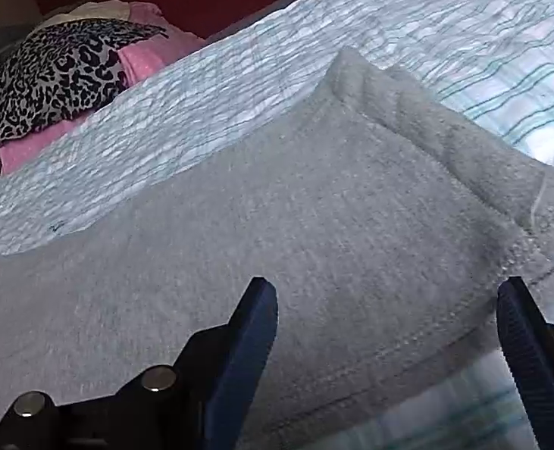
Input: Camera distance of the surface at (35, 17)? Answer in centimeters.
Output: Estimated at 318.5 centimeters.
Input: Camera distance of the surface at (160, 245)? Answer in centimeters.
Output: Close to 26.6 centimeters.
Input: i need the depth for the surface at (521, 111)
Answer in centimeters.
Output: Around 19.7 centimeters.
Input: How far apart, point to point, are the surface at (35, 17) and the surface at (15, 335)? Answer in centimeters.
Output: Close to 383.0 centimeters.
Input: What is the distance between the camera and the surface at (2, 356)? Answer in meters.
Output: About 0.276 meters from the camera.
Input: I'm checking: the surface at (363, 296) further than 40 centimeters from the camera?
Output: no
